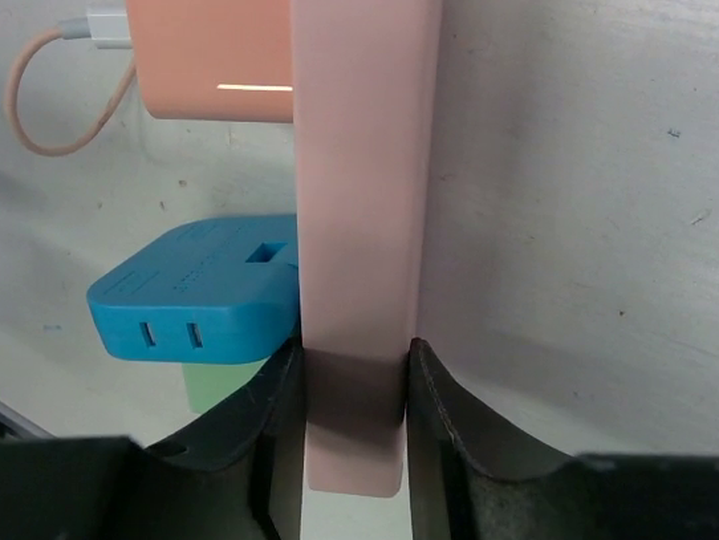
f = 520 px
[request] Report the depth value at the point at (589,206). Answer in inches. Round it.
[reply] Somewhere near 5 in.
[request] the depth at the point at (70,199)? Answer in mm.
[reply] It's 227 mm away.
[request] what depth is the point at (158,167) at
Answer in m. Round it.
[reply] 0.20 m.
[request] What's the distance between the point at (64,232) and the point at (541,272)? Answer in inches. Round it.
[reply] About 8 in.
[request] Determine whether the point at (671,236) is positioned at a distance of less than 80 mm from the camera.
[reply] Nope.
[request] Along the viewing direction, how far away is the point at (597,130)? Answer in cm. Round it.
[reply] It's 13 cm away.
